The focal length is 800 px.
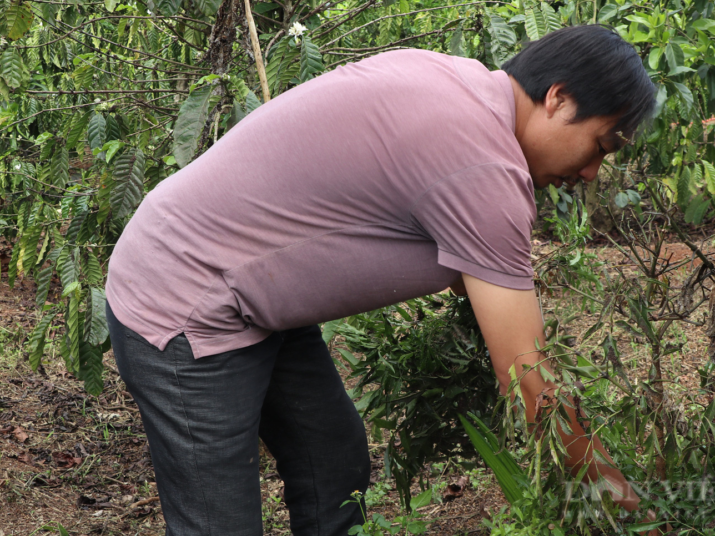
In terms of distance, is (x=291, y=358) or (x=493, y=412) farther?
(x=291, y=358)

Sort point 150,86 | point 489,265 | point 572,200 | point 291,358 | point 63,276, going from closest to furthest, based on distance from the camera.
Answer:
1. point 489,265
2. point 291,358
3. point 63,276
4. point 572,200
5. point 150,86

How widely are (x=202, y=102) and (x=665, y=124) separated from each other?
5.85ft

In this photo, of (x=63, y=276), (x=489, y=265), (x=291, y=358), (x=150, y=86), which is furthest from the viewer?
(x=150, y=86)

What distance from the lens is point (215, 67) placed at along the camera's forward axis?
2620 mm

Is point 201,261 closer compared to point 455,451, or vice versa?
point 201,261

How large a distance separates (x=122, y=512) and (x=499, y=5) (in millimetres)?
2400

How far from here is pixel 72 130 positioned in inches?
114

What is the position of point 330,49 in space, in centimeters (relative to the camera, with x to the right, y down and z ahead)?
(-9, -76, 277)

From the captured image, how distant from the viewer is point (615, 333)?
3887 mm

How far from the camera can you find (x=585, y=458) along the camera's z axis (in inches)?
54.6

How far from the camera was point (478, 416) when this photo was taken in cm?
176

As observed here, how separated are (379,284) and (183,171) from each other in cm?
46

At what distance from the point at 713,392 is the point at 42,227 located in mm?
2189

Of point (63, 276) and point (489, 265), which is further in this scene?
point (63, 276)

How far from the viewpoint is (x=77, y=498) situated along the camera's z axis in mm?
3125

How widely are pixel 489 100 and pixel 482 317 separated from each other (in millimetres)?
387

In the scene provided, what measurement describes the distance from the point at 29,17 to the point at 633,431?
7.50 ft

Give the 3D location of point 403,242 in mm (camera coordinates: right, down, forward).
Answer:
(84, -46, 1431)

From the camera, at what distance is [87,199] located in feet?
9.02

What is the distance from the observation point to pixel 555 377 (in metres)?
1.39

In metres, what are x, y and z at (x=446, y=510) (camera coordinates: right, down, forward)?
(0.29, 0.78, 2.55)

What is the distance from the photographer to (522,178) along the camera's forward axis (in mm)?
1322
